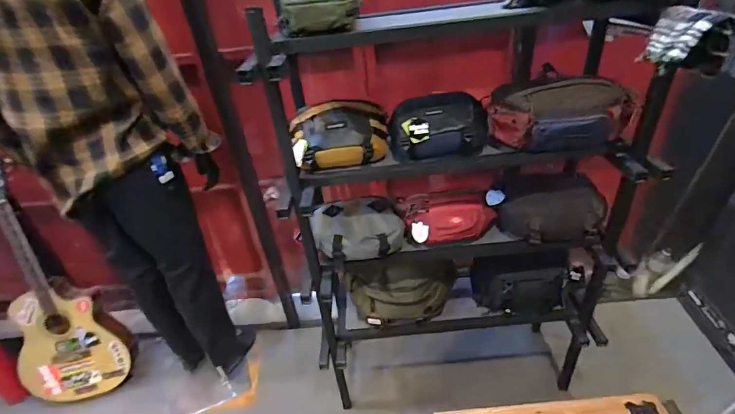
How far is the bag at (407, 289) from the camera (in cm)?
124.9
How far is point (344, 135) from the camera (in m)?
0.919
